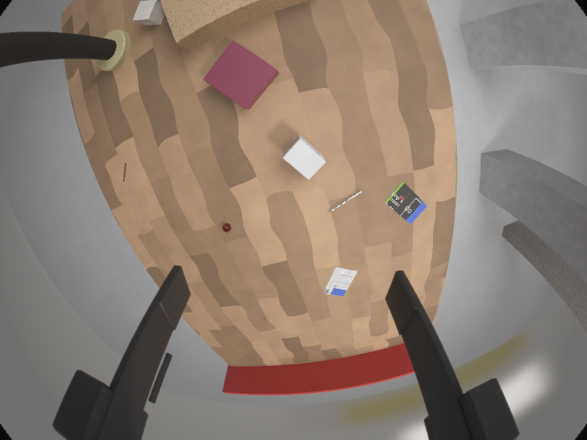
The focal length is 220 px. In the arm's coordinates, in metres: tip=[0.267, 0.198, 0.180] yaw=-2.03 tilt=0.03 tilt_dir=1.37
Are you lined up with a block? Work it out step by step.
Block: pixel (304, 158)
Where the gripper would land: (296, 163)
Offset right in the picture ≈ 0.011 m
Offset up in the picture ≈ 0.009 m
Picture right, in the arm's axes = (cos(yaw), sin(yaw)) = (cos(-2.03), sin(-2.03)) = (-0.443, -0.896)
Picture up, in the arm's axes = (-sin(yaw), cos(yaw)) = (0.896, -0.443)
Move = offset right * picture right + offset up * picture up = 0.011 * (-0.443, -0.896) + 0.009 * (0.896, -0.443) = (0.003, -0.014) m
Goal = tip + move = (0.267, 0.198) + (0.003, -0.014) = (0.270, 0.184) m
Length of the move = sqrt(0.003^2 + (-0.014)^2) = 0.014 m
Lined up (within 0.02 m)? 0.014 < 0.02, so yes
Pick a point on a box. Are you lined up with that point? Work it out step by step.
Box: pixel (241, 75)
Where the gripper would land: (296, 163)
Offset right in the picture ≈ -0.084 m
Offset up in the picture ≈ 0.134 m
Picture right, in the arm's axes = (cos(yaw), sin(yaw)) = (cos(-2.03), sin(-2.03)) = (-0.443, -0.896)
Picture up, in the arm's axes = (-sin(yaw), cos(yaw)) = (0.896, -0.443)
Move = offset right * picture right + offset up * picture up = -0.084 * (-0.443, -0.896) + 0.134 * (0.896, -0.443) = (0.157, 0.016) m
Goal = tip + move = (0.267, 0.198) + (0.157, 0.016) = (0.424, 0.214) m
Length of the move = sqrt(0.157^2 + 0.016^2) = 0.158 m
Lined up (within 0.02 m)? 0.158 >= 0.02, so no
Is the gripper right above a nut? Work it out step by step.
Nut: pixel (225, 229)
Where the gripper would land: (296, 163)
Offset right in the picture ≈ -0.139 m
Offset up in the picture ≈ -0.147 m
Picture right, in the arm's axes = (cos(yaw), sin(yaw)) = (cos(-2.03), sin(-2.03)) = (-0.443, -0.896)
Picture up, in the arm's axes = (-sin(yaw), cos(yaw)) = (0.896, -0.443)
Move = offset right * picture right + offset up * picture up = -0.139 * (-0.443, -0.896) + (-0.147) * (0.896, -0.443) = (-0.070, 0.190) m
Goal = tip + move = (0.267, 0.198) + (-0.070, 0.190) = (0.197, 0.388) m
Length of the move = sqrt((-0.070)^2 + 0.190^2) = 0.202 m
Lined up (within 0.02 m)? 0.202 >= 0.02, so no
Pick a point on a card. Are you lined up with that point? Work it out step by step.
Card: pixel (405, 203)
Where the gripper would land: (296, 163)
Offset right in the picture ≈ 0.218 m
Offset up in the picture ≈ -0.075 m
Picture right, in the arm's axes = (cos(yaw), sin(yaw)) = (cos(-2.03), sin(-2.03)) = (-0.443, -0.896)
Picture up, in the arm's axes = (-sin(yaw), cos(yaw)) = (0.896, -0.443)
Move = offset right * picture right + offset up * picture up = 0.218 * (-0.443, -0.896) + (-0.075) * (0.896, -0.443) = (-0.164, -0.162) m
Goal = tip + move = (0.267, 0.198) + (-0.164, -0.162) = (0.103, 0.036) m
Length of the move = sqrt((-0.164)^2 + (-0.162)^2) = 0.231 m
Lined up (within 0.02 m)? 0.231 >= 0.02, so no
